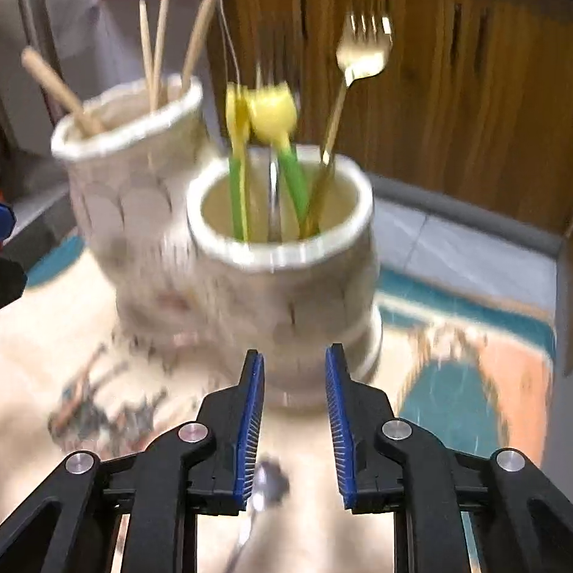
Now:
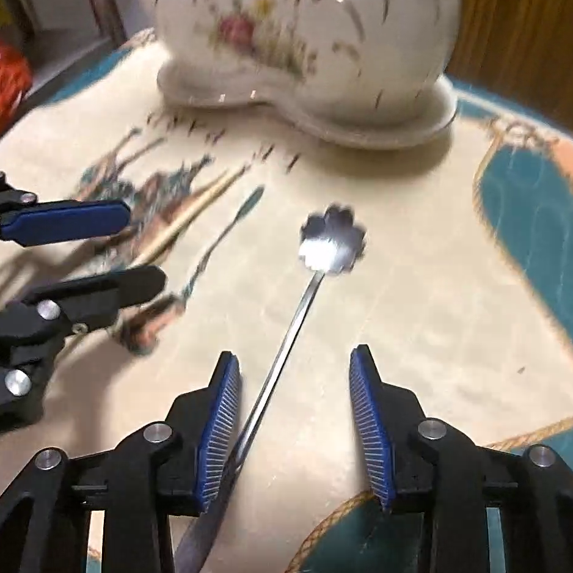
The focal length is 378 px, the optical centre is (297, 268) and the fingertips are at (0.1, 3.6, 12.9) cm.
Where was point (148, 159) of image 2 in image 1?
[117, 384]
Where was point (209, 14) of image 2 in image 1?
[146, 288]
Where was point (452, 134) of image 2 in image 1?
[379, 357]
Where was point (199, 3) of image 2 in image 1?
[135, 278]
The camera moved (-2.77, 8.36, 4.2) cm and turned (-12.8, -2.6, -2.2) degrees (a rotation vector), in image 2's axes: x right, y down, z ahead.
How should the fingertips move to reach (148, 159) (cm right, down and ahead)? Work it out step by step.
In image 1: (117, 384)
Lens distortion: too large to triangulate
Estimated depth ≈ 19.7 cm
Right of the camera ≈ -8.5 cm
Down from the camera ≈ -6.2 cm
Offset = (right, down, depth) − fingertips = (-8.5, -6.2, 19.7) − (0.1, 3.6, 12.9) = (-8.6, -9.8, 6.8) cm
Between the fingers? no
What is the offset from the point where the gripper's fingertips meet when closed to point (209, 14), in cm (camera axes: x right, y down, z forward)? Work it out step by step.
In image 1: (146, 288)
Lens distortion: too large to triangulate
Estimated depth ≈ 14.5 cm
Right of the camera ≈ -4.2 cm
Down from the camera ≈ -11.9 cm
Offset = (right, down, depth) − fingertips = (-4.2, -11.9, 14.5) − (0.1, 3.6, 12.9) = (-4.3, -15.5, 1.6) cm
Between the fingers? no
